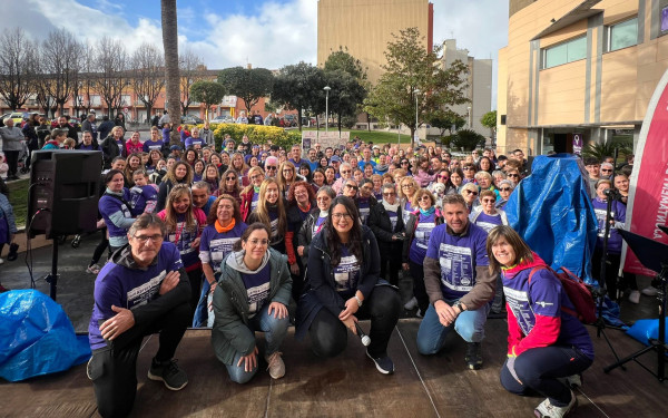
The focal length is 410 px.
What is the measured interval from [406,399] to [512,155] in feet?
27.3

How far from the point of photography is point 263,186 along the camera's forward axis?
16.5 ft

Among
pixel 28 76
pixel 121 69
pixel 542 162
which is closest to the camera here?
pixel 542 162

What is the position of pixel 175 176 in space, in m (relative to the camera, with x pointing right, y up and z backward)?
(-2.31, 0.47, -5.99)

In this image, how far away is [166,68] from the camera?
12.9 metres

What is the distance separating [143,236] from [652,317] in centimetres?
554

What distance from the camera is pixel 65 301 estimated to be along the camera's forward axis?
538 cm

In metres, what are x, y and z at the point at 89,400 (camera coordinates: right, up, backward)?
(-1.83, -1.44, -3.08)

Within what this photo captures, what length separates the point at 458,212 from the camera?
12.4 ft

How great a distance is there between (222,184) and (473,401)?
4.30 m

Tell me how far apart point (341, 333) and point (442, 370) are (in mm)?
920

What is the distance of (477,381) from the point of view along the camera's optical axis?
3.33 metres

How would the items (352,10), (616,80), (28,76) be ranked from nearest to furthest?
(616,80) < (28,76) < (352,10)

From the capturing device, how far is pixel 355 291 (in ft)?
12.3

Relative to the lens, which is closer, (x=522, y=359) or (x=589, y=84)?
(x=522, y=359)

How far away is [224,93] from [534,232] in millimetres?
42747

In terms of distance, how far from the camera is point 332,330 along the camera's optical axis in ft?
11.4

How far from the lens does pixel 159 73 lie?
38656mm

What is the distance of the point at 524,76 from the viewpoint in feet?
70.0

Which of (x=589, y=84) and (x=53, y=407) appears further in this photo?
(x=589, y=84)

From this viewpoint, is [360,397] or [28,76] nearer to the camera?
[360,397]

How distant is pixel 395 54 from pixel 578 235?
75.1 feet

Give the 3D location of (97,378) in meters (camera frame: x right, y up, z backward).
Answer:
(-1.62, -1.16, -2.82)
